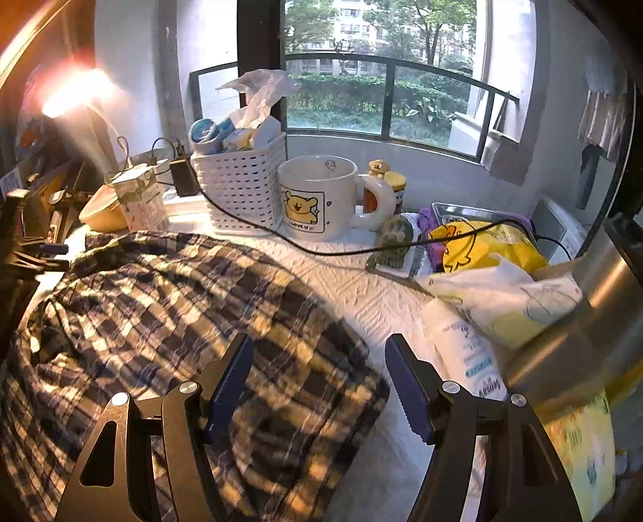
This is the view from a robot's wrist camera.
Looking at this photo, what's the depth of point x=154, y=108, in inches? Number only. 52
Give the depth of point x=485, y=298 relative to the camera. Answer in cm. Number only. 13
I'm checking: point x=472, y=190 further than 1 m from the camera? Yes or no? yes
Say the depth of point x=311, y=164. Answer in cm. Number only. 31
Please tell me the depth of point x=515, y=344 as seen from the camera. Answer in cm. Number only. 14
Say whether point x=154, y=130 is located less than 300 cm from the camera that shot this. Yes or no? yes
